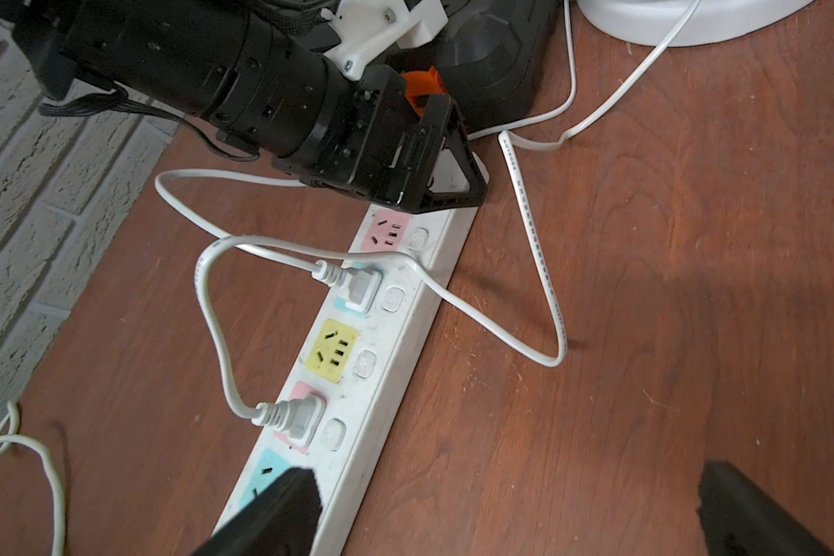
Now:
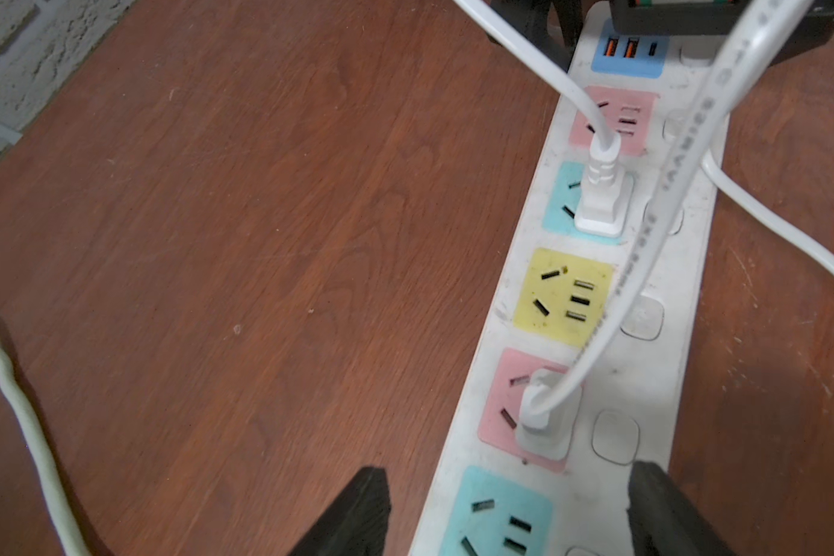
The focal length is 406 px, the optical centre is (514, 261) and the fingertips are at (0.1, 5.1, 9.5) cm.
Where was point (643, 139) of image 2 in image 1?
[397, 245]
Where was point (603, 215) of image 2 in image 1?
[357, 300]
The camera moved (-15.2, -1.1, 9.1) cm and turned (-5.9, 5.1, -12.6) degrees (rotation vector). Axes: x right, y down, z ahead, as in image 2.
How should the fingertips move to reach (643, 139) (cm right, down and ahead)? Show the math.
Match in image 1: (397, 245)
Lens distortion: small
Without the rotation = (397, 245) rotated by (5.9, -5.1, 12.6) degrees = (367, 172)
Shift in x = 367 - 643 = -276 px
Pixels from centre = 367 - 514 = -147 px
Depth = (focal length × move right - pixels from centre × move ahead) / shift = (406 × (-15.2) - (-147) × 9.1) / (-276) = (-6171.2 - (-1337.7)) / (-276) = -4833.5 / (-276) = 17.5 cm
Right of the camera ≈ 5.6 cm
Down from the camera ≈ -4.9 cm
From the fingertips = (right, down, depth) - fingertips = (5.6, -4.9, 17.5) - (0.1, 5.1, 9.5) = (5.5, -10.0, 8.0) cm
Would closing now pinch that exact spot? no
